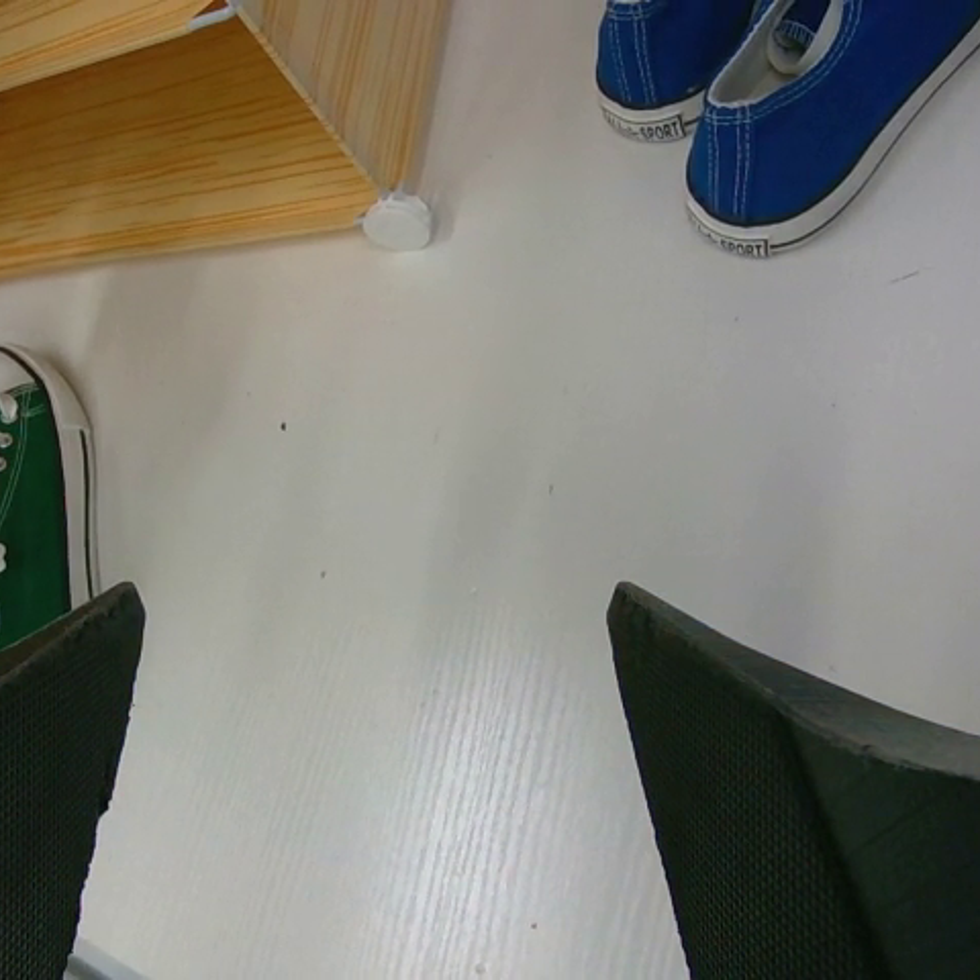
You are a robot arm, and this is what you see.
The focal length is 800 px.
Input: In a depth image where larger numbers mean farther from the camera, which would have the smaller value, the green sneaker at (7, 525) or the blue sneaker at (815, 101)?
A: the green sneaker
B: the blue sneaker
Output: B
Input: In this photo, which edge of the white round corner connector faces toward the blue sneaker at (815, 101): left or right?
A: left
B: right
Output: B
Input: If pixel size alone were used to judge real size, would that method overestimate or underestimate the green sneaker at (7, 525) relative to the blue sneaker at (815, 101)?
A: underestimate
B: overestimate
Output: A
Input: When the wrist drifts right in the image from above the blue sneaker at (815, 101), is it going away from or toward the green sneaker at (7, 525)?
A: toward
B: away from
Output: B
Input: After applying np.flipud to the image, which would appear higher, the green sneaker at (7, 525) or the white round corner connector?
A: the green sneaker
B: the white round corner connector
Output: A
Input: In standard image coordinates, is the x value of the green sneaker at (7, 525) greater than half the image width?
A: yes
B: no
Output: B
